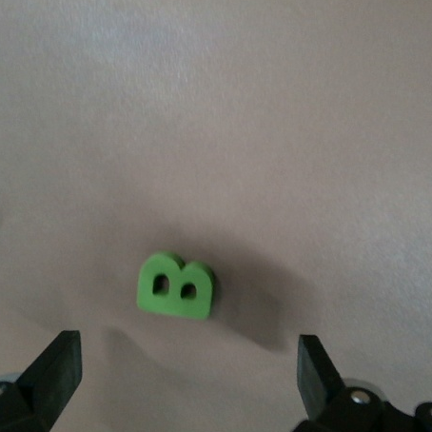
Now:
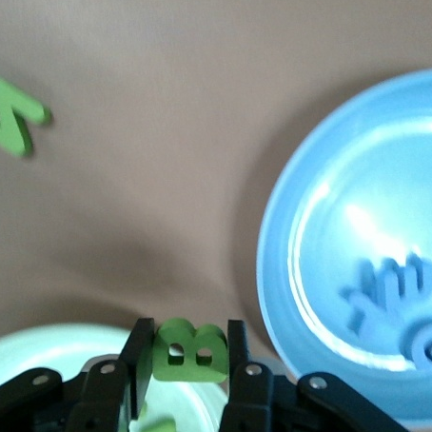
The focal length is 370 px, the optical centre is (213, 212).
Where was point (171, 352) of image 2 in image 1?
moved
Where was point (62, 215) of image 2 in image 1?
out of view
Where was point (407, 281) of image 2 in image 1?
out of view
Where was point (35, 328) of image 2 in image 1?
out of view
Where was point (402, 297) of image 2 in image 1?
out of view
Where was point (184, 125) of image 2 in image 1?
out of view
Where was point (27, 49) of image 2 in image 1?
out of view
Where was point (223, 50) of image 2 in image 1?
out of view
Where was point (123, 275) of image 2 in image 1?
out of view
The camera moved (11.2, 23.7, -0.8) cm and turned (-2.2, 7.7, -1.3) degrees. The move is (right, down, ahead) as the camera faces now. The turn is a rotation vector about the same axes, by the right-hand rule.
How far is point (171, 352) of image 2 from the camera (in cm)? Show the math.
Same point in image 1: it moved, so can't triangulate
Depth by eye: about 14.9 cm
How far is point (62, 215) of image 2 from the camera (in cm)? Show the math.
Same point in image 1: out of view, so can't triangulate
Depth by eye: about 20.6 cm
